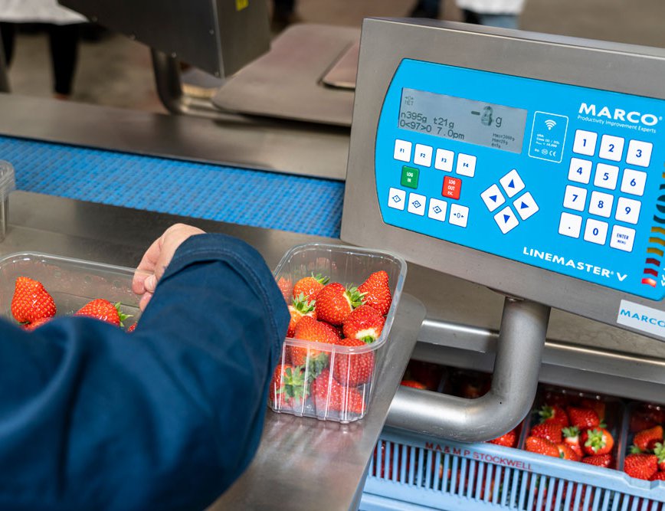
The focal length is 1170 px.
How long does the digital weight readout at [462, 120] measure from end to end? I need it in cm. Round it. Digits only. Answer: 11
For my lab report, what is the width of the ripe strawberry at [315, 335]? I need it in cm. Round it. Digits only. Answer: 4
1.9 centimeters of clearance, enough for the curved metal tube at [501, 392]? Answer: no
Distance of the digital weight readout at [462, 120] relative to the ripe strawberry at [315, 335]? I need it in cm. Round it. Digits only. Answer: 23
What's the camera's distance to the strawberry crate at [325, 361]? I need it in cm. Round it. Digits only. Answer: 101
